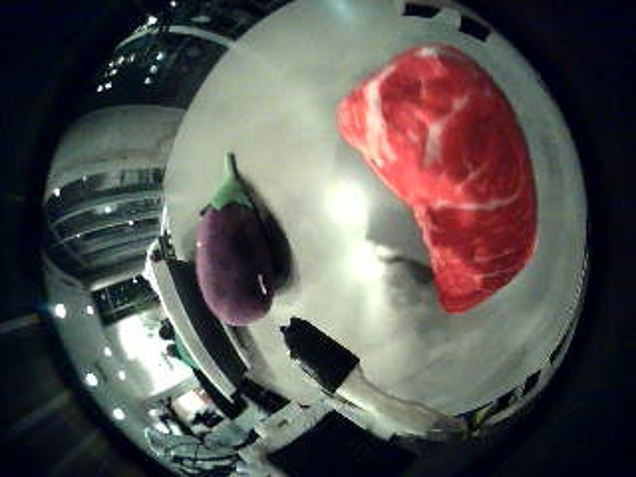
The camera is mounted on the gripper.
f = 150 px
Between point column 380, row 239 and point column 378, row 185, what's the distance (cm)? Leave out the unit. 4.3
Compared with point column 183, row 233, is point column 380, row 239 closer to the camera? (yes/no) yes
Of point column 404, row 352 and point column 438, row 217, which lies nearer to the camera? point column 438, row 217
